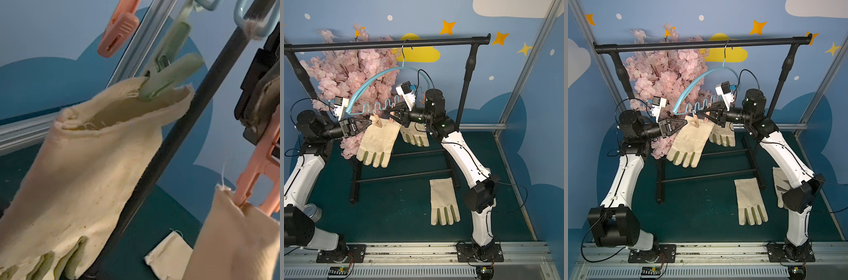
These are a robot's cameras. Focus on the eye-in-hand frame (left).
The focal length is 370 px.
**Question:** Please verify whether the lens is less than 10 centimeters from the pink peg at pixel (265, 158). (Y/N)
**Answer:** N.

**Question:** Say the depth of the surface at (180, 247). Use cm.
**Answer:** Approximately 78.5 centimeters.

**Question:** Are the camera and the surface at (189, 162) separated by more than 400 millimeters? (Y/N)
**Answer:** Y.

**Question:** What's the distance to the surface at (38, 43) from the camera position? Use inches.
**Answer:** Approximately 26.3 inches.

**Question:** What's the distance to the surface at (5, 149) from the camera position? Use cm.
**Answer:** Approximately 73.9 centimeters.

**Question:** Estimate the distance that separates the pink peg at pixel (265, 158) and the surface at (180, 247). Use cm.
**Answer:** Approximately 67.1 centimeters.

